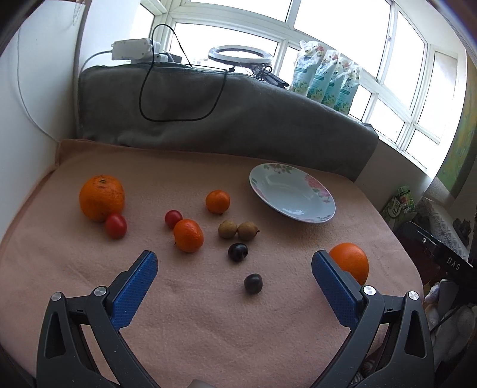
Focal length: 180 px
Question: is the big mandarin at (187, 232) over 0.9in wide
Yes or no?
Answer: yes

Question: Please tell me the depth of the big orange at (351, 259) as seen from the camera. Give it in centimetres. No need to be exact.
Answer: 19cm

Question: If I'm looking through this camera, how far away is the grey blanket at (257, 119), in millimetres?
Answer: 353mm

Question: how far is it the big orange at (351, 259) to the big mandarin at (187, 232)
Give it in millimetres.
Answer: 207mm

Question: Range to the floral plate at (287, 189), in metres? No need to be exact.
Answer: 0.37m

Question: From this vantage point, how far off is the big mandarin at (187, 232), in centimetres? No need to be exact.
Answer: 20cm

